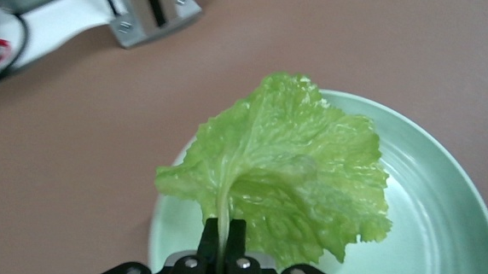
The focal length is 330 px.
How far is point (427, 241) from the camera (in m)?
0.20
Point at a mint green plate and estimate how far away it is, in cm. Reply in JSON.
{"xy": [437, 272], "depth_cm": 19.2}
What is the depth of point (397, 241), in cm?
20.2
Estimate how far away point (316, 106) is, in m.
0.17
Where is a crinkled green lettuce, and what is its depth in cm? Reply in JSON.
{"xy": [286, 163], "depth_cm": 15.4}
